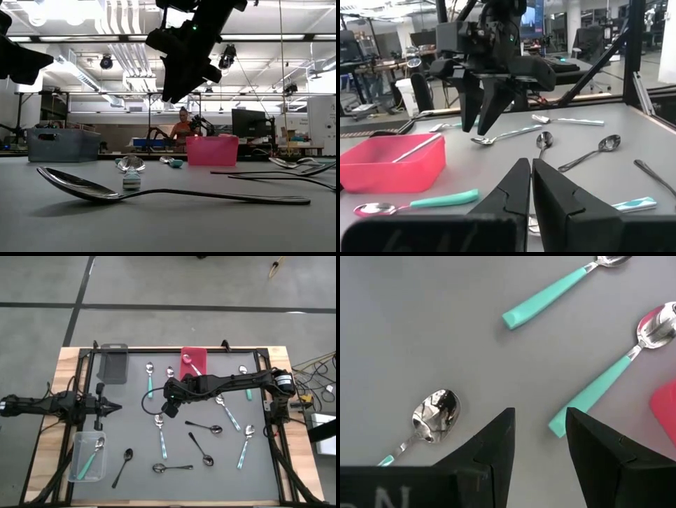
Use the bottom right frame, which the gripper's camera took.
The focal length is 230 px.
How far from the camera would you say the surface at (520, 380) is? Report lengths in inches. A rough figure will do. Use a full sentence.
The surface at (520, 380) sits 9 inches from the camera.
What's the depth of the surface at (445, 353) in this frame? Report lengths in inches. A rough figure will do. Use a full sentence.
In camera coordinates, the surface at (445, 353) has a depth of 10 inches.
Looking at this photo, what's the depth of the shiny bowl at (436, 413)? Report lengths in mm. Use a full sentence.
The shiny bowl at (436, 413) has a depth from the camera of 219 millimeters.
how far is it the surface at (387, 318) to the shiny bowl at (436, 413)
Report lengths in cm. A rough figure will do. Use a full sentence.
In the real scene, the surface at (387, 318) and the shiny bowl at (436, 413) are separated by 13 centimeters, point to point.
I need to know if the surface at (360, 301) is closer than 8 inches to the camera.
No.
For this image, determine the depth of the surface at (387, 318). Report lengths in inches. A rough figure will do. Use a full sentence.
The surface at (387, 318) has a depth from the camera of 10 inches.
